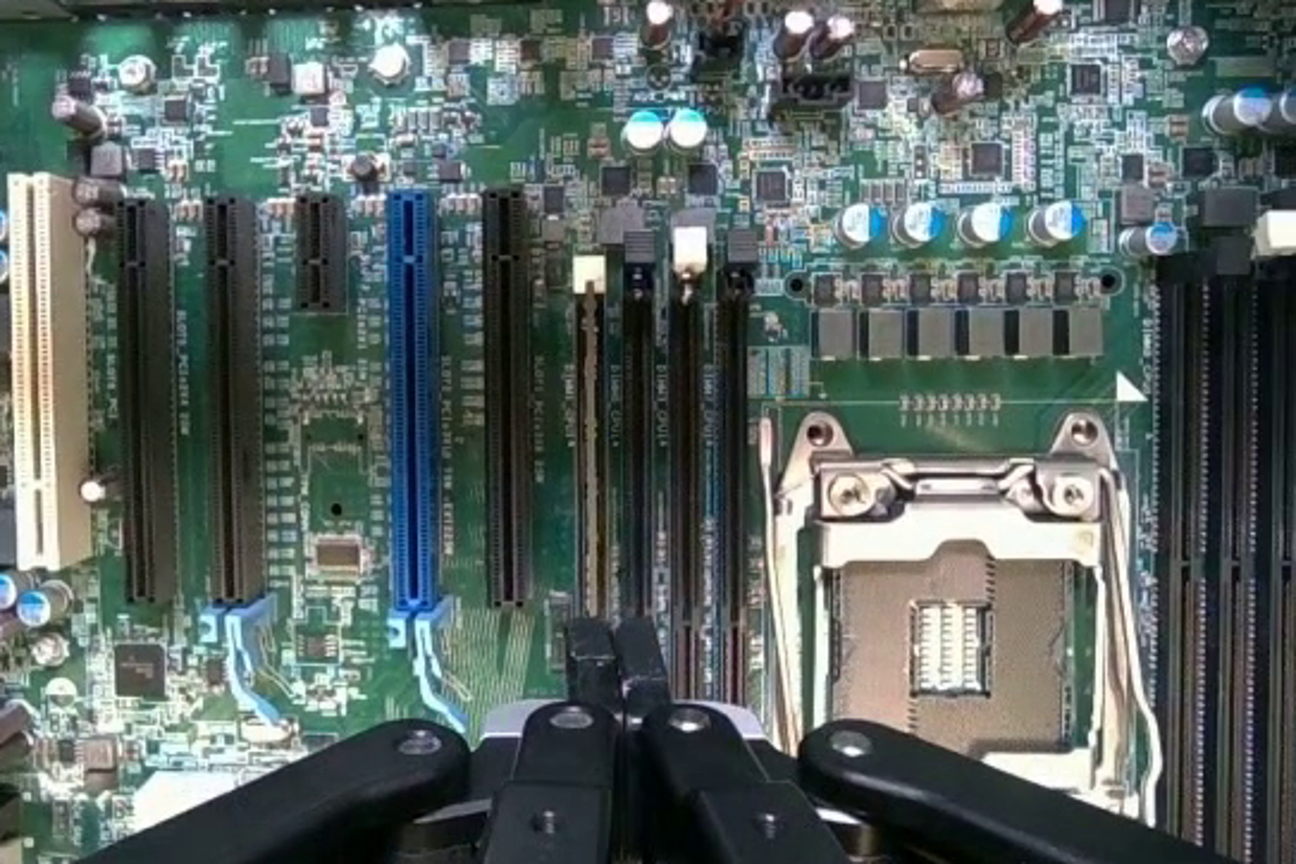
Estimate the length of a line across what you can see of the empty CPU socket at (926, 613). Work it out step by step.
Physical span ≈ 6.1 cm
Edges: (815, 626), (1107, 593)
Span in pixels = √((1107 − 815)² + (626 − 593)²) = 294 px
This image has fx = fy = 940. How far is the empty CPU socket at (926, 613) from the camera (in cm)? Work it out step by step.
Depth = focal length × physical span ÷ span in pixels = 940 × 6.1 ÷ 294 = 19.5 cm
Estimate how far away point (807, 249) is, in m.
0.20
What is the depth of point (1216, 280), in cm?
19.4
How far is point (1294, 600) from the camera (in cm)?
19.5
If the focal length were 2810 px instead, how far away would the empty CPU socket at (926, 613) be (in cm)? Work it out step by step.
Depth = focal length × physical span ÷ span in pixels = 2810 × 6.1 ÷ 294 = 58.3 cm
